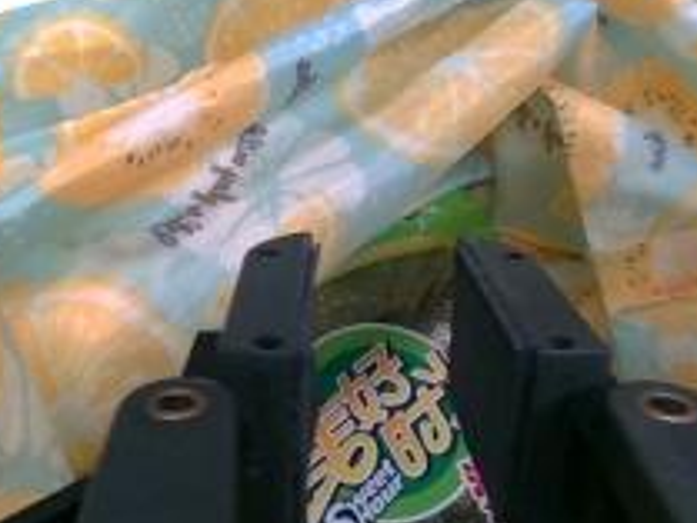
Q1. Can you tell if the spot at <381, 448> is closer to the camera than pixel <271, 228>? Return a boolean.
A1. false

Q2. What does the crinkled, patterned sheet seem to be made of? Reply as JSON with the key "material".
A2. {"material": "thin plastic"}

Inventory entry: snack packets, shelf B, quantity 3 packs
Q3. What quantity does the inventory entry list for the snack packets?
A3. 3 packs

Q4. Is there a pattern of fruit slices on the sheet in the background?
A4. Yes, the sheet is printed with fruit slices.

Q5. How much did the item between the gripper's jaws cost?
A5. The photo doesn't show a price, so I can't tell what it cost.

